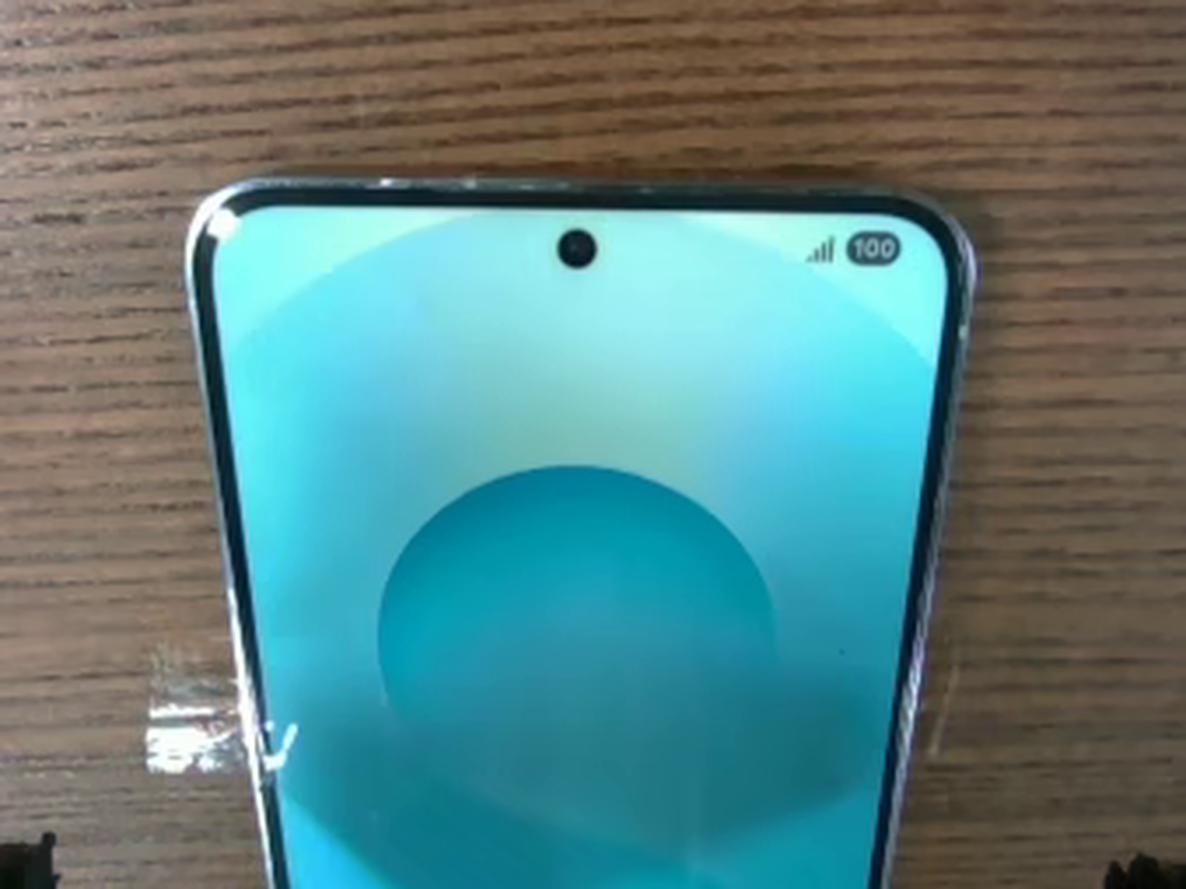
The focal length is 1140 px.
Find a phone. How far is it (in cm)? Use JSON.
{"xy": [586, 393], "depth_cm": 10.8}
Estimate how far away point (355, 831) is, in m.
0.129
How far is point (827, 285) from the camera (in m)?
0.103
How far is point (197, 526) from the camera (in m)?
0.122
